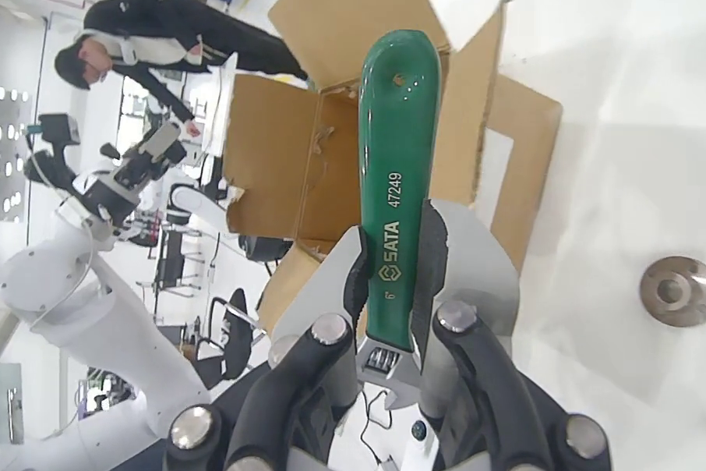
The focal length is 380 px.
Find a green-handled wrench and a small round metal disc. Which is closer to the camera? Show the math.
Green-handled wrench: at (400, 178), depth ≈ 10.8 cm
Small round metal disc: at (681, 289), depth ≈ 27.7 cm
Depths: 10.8 < 27.7
Closer: green-handled wrench
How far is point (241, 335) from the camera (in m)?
2.109
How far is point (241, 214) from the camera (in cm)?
54.3
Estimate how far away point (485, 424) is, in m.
0.071
